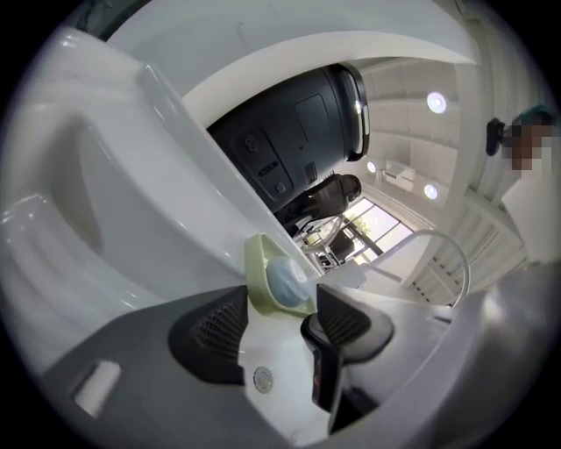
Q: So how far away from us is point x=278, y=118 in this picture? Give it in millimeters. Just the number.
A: 367
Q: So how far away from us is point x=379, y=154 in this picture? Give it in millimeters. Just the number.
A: 4737
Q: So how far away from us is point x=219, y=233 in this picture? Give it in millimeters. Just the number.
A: 106
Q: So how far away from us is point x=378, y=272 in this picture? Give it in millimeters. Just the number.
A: 218
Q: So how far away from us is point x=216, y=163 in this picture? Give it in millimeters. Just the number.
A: 127
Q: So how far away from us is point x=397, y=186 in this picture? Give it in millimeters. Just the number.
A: 4611
